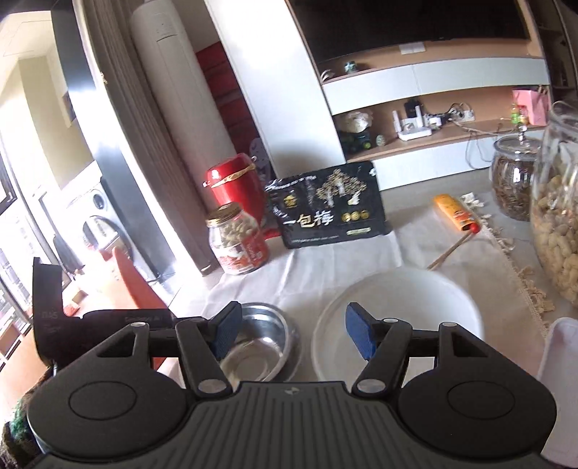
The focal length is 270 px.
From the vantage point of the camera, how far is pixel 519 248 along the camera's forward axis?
35.0cm

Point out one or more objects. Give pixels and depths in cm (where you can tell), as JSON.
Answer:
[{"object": "wooden stick", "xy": [451, 250], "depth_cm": 41.9}, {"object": "white bowl", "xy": [397, 310]}, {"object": "orange tube", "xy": [455, 213], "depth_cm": 48.1}, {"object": "black snack bag", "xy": [332, 206], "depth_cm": 55.3}, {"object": "white plastic tray", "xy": [564, 390]}, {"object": "red label", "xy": [255, 249], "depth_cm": 60.5}]

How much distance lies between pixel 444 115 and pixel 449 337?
6.796ft

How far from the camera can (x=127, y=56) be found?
43.46 inches

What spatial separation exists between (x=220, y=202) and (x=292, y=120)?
2.176ft

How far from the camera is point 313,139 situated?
1.57 m

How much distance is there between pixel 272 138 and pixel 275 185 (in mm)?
1160

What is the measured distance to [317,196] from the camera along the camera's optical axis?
0.56 m

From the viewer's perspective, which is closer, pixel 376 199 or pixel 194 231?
pixel 376 199

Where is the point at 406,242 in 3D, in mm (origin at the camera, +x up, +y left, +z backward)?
(0, -225, -496)

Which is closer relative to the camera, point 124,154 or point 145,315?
point 145,315

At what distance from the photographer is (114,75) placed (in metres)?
1.03

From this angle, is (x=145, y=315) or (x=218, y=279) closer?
(x=145, y=315)

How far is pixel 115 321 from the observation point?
0.650 feet

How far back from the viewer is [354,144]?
1668 millimetres

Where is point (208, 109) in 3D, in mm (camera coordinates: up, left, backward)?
(829, 522, -1477)

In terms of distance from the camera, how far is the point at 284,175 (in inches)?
68.32

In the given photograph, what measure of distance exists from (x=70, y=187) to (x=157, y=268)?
37.59 inches
